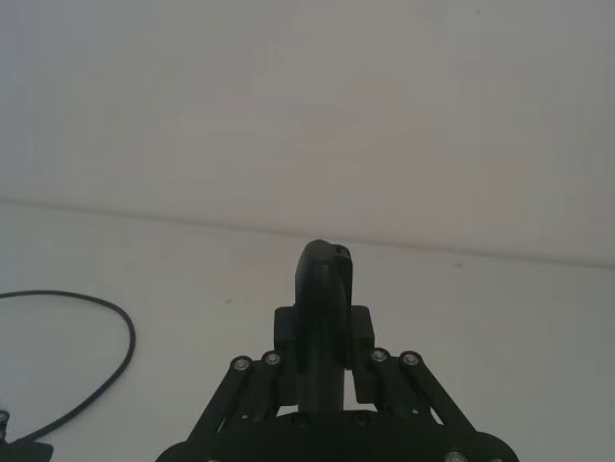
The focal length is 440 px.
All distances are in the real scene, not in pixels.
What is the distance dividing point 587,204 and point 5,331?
0.67 meters

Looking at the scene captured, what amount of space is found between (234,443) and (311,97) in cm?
48.7

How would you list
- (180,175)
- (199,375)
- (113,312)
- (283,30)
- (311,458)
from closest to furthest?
(311,458) → (199,375) → (113,312) → (283,30) → (180,175)

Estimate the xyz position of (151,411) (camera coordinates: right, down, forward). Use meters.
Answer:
(-0.124, 0.143, 0.347)

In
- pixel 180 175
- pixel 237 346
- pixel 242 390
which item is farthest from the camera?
pixel 180 175

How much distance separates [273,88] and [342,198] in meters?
0.17

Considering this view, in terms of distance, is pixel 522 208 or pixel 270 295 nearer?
pixel 270 295

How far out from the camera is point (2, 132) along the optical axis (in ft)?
2.11

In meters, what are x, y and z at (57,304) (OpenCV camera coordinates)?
(-0.269, 0.080, 0.468)

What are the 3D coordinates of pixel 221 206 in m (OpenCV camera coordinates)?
(-0.123, -0.035, 0.634)

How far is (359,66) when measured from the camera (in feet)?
1.69

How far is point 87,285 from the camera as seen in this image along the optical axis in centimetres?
50.2

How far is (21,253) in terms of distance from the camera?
563mm

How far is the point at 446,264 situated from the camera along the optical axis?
1.828 feet

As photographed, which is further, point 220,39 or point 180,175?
point 180,175

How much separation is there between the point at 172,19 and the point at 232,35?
0.08 metres

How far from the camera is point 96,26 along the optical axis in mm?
546

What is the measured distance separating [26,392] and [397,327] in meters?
0.34

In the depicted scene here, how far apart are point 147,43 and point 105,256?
0.900 ft

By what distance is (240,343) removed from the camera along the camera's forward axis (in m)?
0.42

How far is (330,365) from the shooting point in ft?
0.50

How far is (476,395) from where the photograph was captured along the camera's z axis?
366 mm
